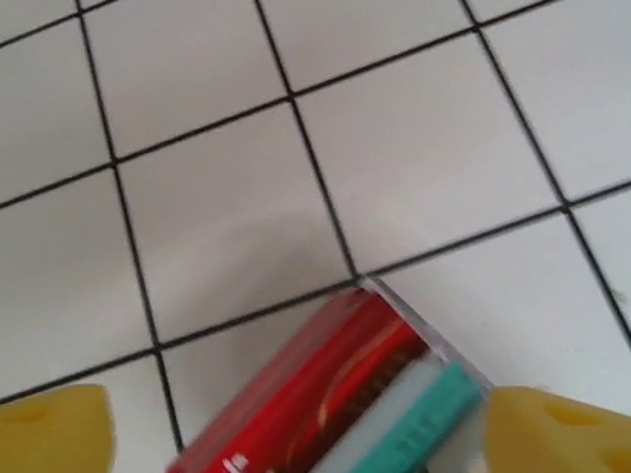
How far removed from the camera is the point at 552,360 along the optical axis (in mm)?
262

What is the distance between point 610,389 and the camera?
0.256m

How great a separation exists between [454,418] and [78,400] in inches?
6.69

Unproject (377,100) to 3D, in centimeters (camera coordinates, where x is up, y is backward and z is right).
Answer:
(6.8, -29.9, 3.1)

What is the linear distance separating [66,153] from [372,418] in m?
0.218

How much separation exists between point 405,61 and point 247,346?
0.159 meters

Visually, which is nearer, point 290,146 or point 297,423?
point 297,423

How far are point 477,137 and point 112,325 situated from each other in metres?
0.197

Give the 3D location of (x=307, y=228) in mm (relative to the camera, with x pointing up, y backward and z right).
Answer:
(4, -290, -4)

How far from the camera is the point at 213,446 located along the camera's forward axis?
0.203 meters

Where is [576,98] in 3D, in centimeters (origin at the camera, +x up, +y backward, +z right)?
(6.5, -28.5, 12.3)

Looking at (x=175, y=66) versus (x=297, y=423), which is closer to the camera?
(x=297, y=423)

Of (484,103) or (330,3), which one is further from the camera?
(330,3)

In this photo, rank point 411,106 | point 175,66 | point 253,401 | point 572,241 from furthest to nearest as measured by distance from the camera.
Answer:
1. point 175,66
2. point 411,106
3. point 572,241
4. point 253,401

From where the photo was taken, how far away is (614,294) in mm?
264

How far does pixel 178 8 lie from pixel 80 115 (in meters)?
0.081

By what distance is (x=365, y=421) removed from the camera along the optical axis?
0.202 m

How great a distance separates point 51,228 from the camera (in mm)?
309

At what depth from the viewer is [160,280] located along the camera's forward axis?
0.966 ft

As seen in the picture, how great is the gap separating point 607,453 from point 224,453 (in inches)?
5.93

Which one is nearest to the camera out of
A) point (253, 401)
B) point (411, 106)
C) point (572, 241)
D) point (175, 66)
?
point (253, 401)

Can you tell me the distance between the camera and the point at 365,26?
12.16 inches

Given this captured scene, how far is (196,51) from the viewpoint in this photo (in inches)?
12.62
